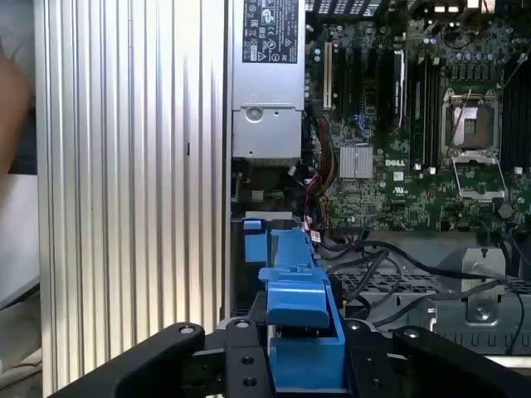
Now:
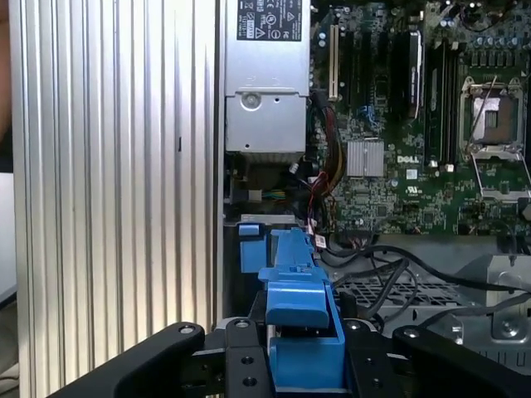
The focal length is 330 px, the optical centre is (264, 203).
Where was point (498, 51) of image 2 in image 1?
[475, 66]
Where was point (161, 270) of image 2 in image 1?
[171, 263]
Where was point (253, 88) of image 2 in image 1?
[256, 103]
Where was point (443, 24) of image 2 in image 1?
[426, 41]
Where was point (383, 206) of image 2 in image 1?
[373, 205]
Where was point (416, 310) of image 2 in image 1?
[400, 297]
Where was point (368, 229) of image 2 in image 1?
[359, 225]
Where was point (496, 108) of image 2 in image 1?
[474, 116]
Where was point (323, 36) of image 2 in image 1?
[318, 51]
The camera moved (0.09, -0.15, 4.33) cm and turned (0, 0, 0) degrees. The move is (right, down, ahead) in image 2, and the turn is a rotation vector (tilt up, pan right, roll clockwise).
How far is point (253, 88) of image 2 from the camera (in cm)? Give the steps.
Same point in image 1: (256, 103)
Lens distortion: small
With the camera's turn undone = (256, 103) rotated by (0, 0, 0) degrees = (256, 103)
Parallax in y = 103 - 88 = 15 px
Pixels from centre = 103 - 203 = -100 px
Depth = (focal length * move down - pixels from centre * move ahead) / parallax = (330 * (-0.15) - (-100) * 4.33) / 15 = (-49.5 - (-433)) / 15 = 383.5 / 15 = 25.6 cm
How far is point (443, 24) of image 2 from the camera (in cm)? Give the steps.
Same point in image 1: (426, 41)
Lens distortion: small
With the camera's turn undone = (426, 41) rotated by (0, 0, 0) degrees = (426, 41)
Parallax in x = 426 - 443 = -17 px
Pixels from centre = 426 - 264 = 162 px
Depth = (focal length * move right - pixels from centre * move ahead) / parallax = (330 * 0.09 - 162 * 4.33) / (-17) = (29.7 - 701.46) / (-17) = -671.76 / (-17) = 39.5 cm
